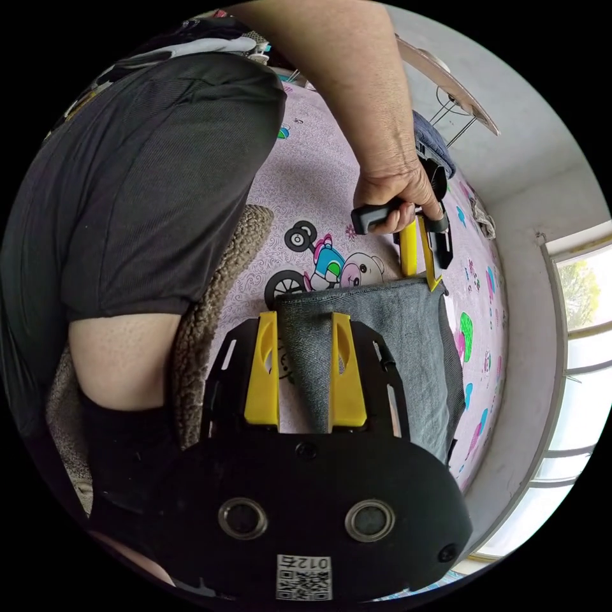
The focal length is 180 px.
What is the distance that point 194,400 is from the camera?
0.305ft

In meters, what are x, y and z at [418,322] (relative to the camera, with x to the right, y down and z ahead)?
(0.148, 0.013, 0.206)

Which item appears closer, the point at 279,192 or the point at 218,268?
the point at 218,268

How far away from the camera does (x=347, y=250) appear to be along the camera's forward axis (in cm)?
19.8

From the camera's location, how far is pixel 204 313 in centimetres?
10.3

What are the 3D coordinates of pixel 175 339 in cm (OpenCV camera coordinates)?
(-8.3, 1.8, 9.7)

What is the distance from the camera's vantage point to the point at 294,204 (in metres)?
0.181

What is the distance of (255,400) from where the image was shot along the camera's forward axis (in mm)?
65

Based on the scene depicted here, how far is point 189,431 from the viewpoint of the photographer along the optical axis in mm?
86

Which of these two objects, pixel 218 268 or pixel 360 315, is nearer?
pixel 218 268

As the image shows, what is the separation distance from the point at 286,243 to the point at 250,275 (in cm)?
5.0

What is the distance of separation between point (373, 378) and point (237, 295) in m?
0.124

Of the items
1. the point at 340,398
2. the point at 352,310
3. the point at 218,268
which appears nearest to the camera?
the point at 340,398

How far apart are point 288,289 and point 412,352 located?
16.7cm

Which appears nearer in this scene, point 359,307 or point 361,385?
point 361,385

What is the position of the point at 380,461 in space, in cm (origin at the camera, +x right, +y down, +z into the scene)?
(2.3, 4.5, 4.0)

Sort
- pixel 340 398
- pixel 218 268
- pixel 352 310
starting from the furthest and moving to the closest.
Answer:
pixel 352 310
pixel 218 268
pixel 340 398

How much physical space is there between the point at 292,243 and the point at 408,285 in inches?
5.67

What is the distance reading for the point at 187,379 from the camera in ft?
0.306

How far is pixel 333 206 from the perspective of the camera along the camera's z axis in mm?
202

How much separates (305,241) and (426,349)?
0.211 meters

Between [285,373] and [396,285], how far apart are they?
0.491ft

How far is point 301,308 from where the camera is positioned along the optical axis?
0.458 ft
